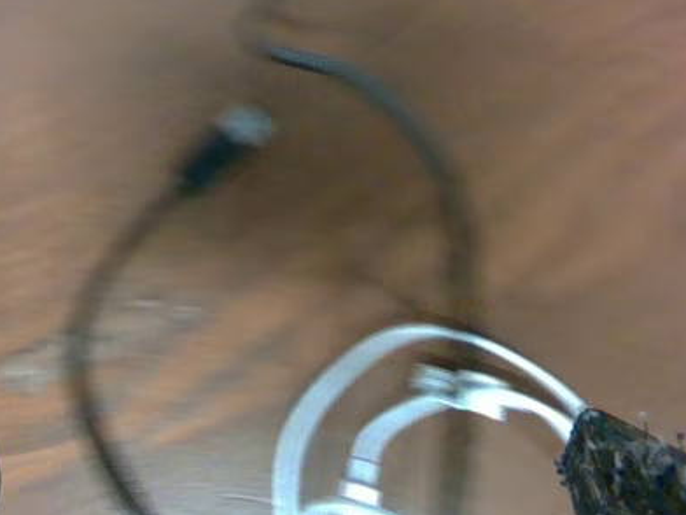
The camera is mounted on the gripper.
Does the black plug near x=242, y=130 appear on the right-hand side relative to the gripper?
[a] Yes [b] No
[b]

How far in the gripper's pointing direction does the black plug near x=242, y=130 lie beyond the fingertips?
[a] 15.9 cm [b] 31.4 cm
[a]

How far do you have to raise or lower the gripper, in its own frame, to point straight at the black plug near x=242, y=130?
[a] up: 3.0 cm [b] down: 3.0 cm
[a]

